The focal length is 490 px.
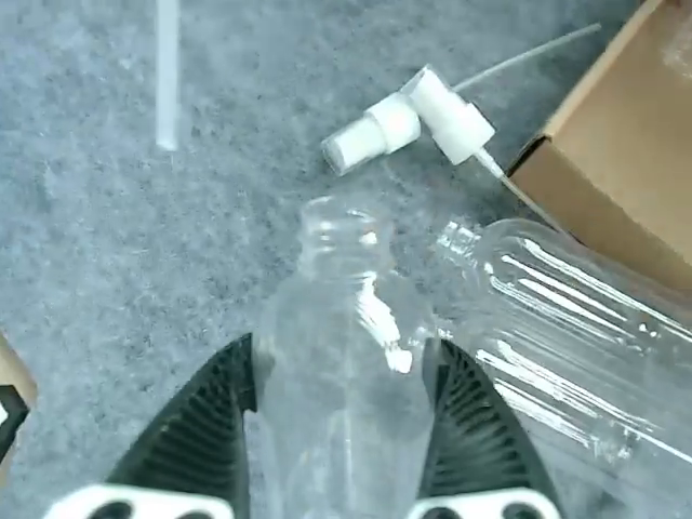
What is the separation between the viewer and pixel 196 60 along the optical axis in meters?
0.234

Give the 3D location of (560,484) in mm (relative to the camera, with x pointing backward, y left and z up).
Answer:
(-203, -84, -93)

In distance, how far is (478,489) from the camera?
0.262 ft

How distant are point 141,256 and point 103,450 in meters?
0.078

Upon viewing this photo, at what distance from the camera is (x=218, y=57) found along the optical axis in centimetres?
23.5

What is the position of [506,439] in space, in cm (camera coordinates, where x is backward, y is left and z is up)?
(-8.9, -2.7, -3.3)

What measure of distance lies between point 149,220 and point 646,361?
227mm

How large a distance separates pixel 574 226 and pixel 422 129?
0.083 metres

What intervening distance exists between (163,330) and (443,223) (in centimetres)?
13.1

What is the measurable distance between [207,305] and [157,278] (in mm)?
24

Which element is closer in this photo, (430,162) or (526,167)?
(526,167)

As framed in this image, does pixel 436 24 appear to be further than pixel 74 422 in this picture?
Yes

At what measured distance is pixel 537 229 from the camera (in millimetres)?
227

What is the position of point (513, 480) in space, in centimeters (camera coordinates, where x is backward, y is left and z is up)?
(-8.1, -2.6, -3.6)

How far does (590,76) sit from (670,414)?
149 mm

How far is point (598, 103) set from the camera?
0.244 meters

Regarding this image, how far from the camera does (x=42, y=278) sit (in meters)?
0.205

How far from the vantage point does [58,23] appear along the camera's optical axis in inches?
9.12

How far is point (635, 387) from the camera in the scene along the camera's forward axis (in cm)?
21.4

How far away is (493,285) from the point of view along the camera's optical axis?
21.9 cm

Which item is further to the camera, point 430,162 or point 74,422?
point 430,162
